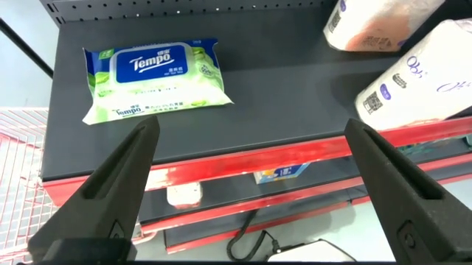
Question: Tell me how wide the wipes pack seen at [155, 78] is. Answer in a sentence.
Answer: To grasp the wipes pack seen at [155, 78], the gripper must open about 9.6 cm.

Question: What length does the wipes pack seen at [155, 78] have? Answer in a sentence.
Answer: End to end, the wipes pack seen at [155, 78] spans about 17.8 cm.

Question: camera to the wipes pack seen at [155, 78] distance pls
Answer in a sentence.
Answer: Measured from the camera, the wipes pack seen at [155, 78] is 30.8 cm away.

